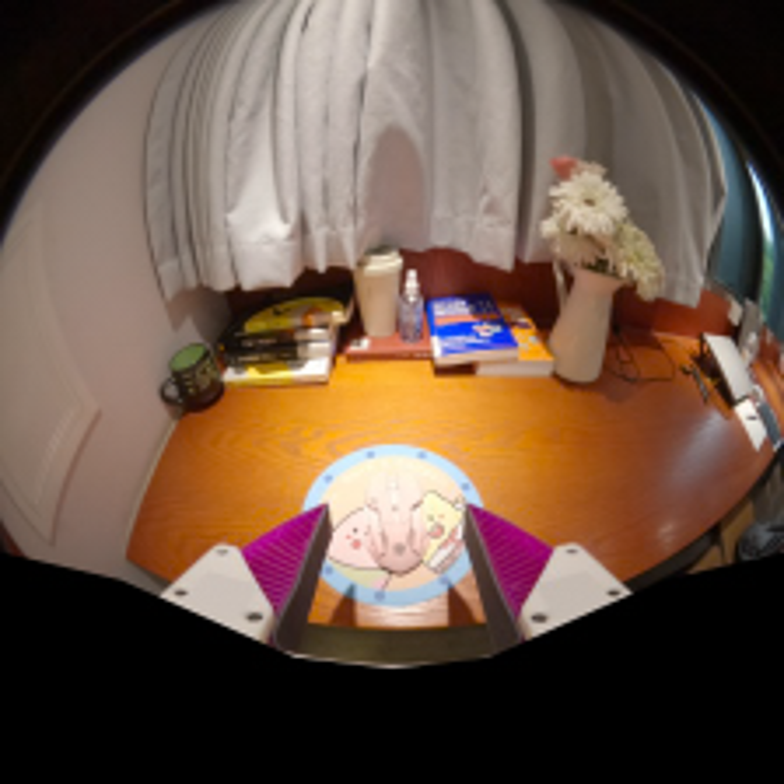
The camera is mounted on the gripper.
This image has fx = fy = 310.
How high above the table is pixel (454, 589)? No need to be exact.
Approx. 0 centimetres
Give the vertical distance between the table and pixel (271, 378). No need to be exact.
Approx. 2 centimetres
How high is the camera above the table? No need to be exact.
Approx. 34 centimetres
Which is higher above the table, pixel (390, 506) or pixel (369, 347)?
Pixel (390, 506)
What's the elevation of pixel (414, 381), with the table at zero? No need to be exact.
Approx. 0 centimetres
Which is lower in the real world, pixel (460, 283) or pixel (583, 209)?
Pixel (460, 283)
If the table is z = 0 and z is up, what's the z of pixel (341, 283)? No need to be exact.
Approx. 10 centimetres
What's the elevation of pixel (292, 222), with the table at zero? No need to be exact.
Approx. 28 centimetres
